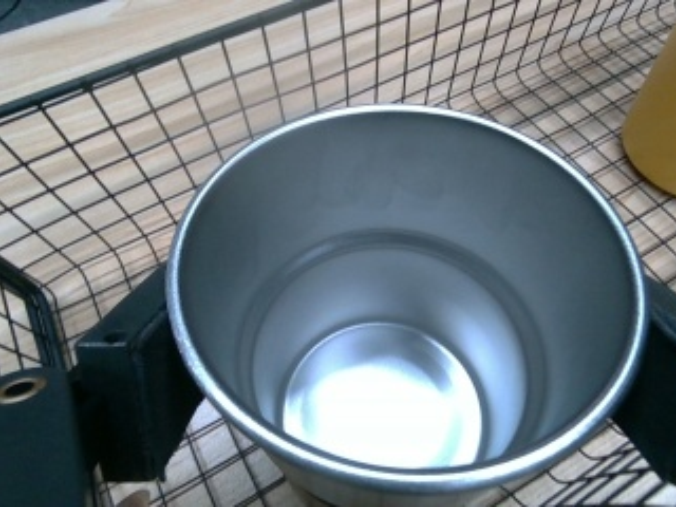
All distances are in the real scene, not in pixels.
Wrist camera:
d(the spot at pixel (161, 387), the spot at pixel (387, 246)):
6.2 centimeters
the steel cup near (404, 315) camera range:
12.9 centimeters
